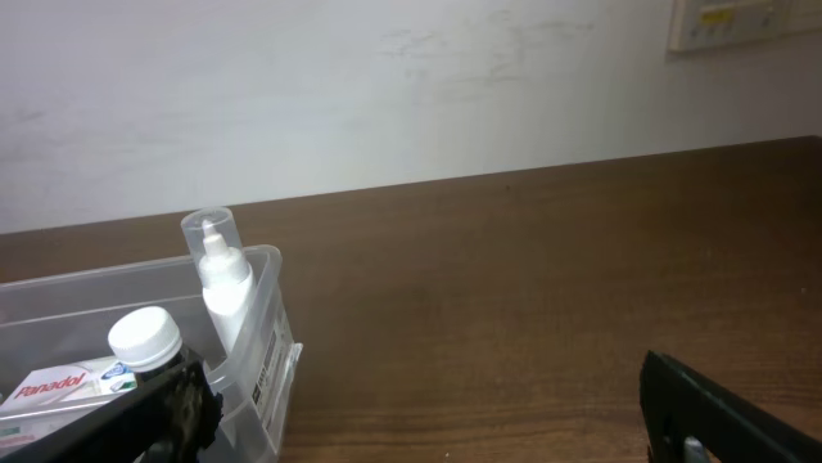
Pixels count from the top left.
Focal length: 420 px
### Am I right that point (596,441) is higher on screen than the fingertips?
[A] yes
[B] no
[B]

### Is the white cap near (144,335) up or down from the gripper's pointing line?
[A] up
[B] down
[B]

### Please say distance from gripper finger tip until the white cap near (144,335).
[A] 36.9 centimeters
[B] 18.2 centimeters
[B]

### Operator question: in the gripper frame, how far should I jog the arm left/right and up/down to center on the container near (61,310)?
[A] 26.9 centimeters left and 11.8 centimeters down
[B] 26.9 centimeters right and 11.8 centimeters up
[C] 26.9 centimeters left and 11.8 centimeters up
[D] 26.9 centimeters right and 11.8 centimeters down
[A]

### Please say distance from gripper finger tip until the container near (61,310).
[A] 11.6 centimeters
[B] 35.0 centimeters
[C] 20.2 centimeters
[B]

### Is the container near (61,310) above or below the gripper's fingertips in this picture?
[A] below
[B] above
[B]

